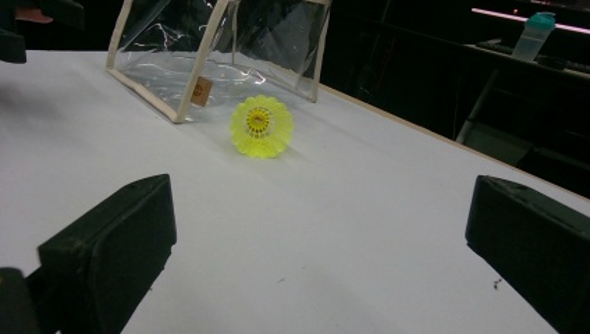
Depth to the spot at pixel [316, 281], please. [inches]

In this image, the depth of the spot at pixel [316, 281] is roughly 7.7 inches.

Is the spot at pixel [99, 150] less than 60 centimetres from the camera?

yes

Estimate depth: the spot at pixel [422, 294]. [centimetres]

The spot at pixel [422, 294] has a depth from the camera of 20.5 centimetres.

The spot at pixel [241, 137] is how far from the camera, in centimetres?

The depth of the spot at pixel [241, 137] is 31.2 centimetres.

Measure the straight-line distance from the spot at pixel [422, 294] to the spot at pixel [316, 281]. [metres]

The estimated distance from the spot at pixel [316, 281] to the spot at pixel [422, 294] is 0.074 metres.

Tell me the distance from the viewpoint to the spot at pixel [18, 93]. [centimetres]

The camera is separated from the spot at pixel [18, 93] by 33.4 centimetres.

